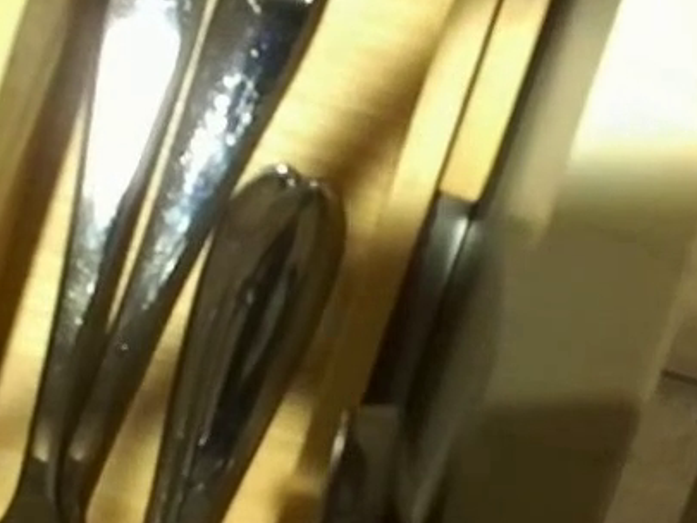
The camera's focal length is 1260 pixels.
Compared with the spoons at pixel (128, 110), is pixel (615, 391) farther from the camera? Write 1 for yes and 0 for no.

0

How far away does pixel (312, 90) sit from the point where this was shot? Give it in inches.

8.6 in

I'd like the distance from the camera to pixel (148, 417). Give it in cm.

22.8 cm

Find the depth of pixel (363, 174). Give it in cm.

21.9 cm

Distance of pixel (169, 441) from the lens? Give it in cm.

21.8 cm

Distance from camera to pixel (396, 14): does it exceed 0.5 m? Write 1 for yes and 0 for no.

0

